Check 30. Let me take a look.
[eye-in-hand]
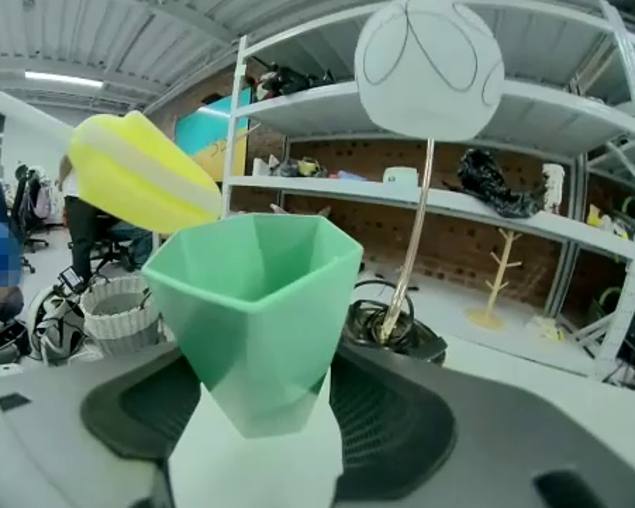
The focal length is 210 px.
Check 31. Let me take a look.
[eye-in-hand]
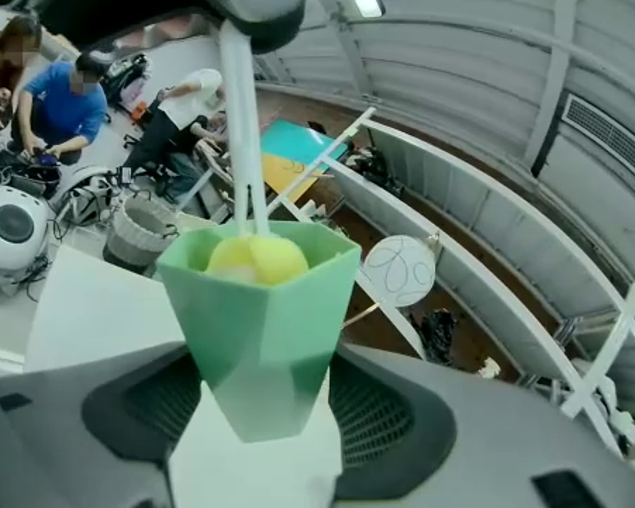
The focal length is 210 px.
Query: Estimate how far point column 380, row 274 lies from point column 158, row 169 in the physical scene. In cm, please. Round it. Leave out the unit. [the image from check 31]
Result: 294
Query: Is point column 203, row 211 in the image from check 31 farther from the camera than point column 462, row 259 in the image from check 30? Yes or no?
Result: Yes.
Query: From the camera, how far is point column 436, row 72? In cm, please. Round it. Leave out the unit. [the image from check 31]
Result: 161
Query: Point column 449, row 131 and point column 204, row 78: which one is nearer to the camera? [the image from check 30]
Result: point column 449, row 131
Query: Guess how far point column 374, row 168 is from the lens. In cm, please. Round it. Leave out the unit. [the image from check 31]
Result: 135
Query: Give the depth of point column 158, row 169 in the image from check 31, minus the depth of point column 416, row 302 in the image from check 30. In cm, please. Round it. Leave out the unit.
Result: 122
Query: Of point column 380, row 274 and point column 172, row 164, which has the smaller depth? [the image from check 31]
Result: point column 380, row 274
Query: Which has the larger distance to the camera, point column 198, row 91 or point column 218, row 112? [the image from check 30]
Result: point column 198, row 91
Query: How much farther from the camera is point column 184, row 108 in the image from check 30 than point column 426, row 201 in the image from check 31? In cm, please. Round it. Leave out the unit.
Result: 66
